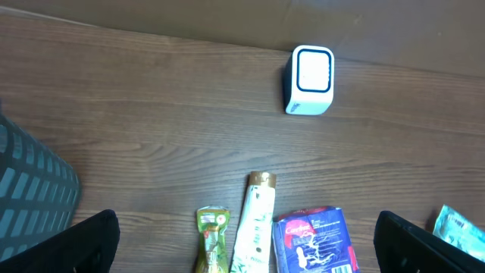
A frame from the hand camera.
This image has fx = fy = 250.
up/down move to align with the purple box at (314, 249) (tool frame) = 26.6 centimeters down
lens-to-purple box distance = 39.7 centimeters
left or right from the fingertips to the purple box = Right
